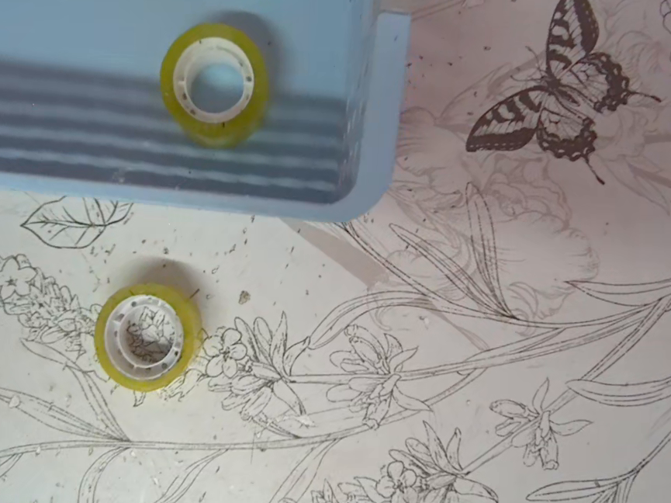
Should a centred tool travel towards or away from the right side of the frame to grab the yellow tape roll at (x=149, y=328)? Away from.
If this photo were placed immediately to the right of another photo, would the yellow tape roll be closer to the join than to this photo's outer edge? Yes.
